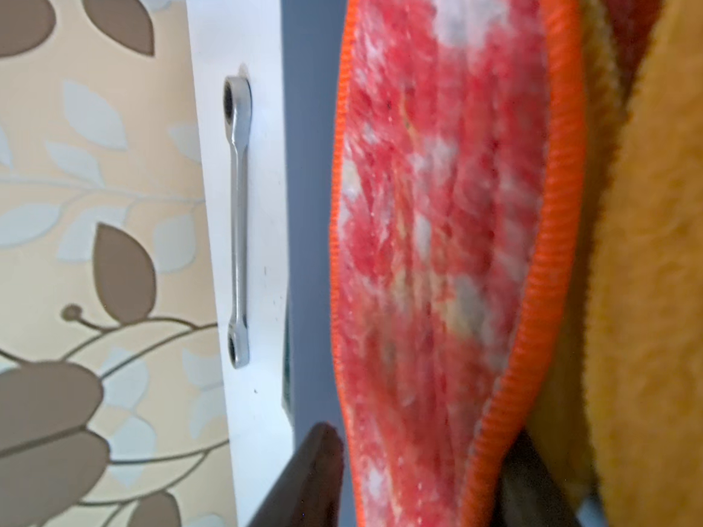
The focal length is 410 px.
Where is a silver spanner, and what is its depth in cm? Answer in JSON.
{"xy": [237, 90], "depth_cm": 26.6}
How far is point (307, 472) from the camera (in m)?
0.079
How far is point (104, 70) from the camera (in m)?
0.447
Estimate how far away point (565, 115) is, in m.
0.063
